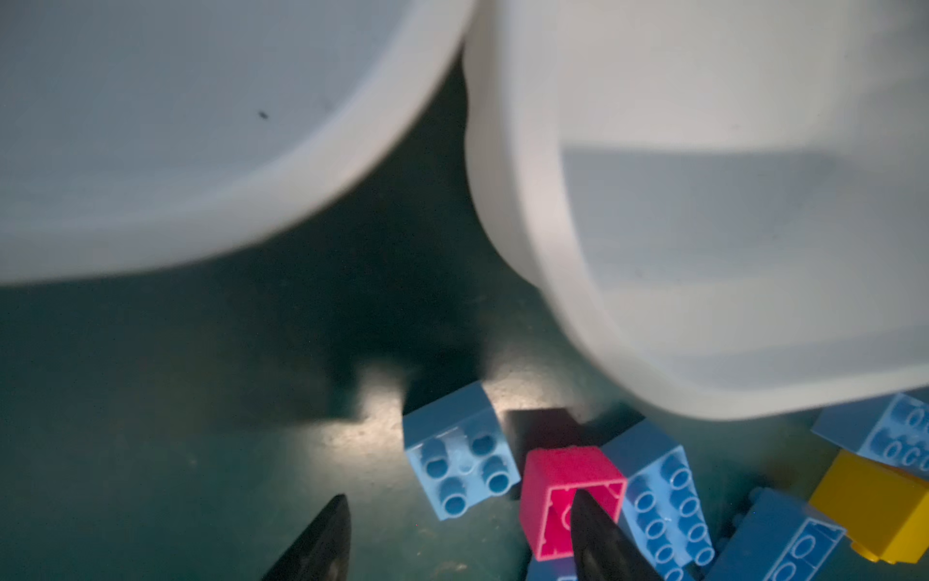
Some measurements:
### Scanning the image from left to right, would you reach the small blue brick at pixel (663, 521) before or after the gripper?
after

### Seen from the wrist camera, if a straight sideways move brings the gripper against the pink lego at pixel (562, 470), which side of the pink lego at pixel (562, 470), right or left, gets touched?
left

